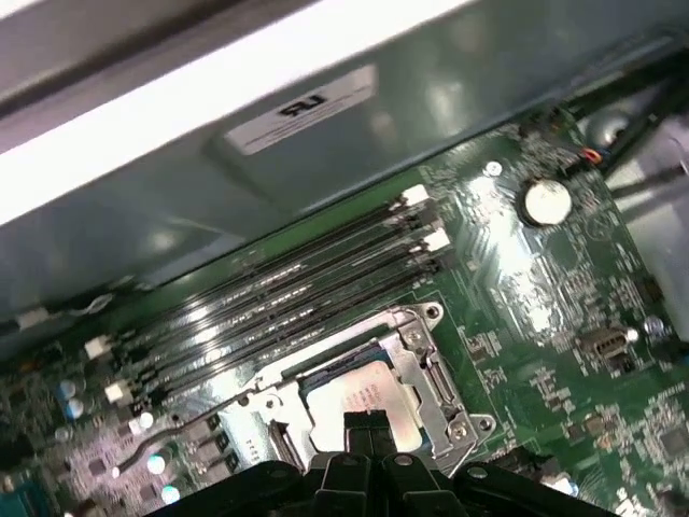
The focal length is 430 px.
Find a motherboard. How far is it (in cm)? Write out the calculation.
Pixel: (475, 298)
Edge pixels: (89, 320), (669, 320)
Span in the image = 669 - 89 = 580 px
Physical span ~ 26.3 cm
Distance from the camera = focal length * physical span / span in the image = 430 * 26.3 / 580 = 19.5 cm
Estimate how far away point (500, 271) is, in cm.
19.2
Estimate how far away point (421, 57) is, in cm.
8.4
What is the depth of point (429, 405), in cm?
18.5
